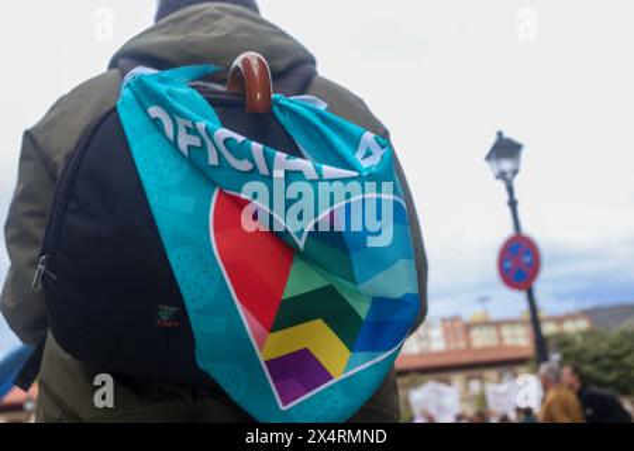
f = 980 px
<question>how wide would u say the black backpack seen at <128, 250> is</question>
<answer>35.8 centimetres</answer>
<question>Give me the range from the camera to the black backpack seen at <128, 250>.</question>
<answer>116.7 centimetres</answer>
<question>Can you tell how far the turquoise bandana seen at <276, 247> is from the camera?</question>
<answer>119.0 centimetres</answer>
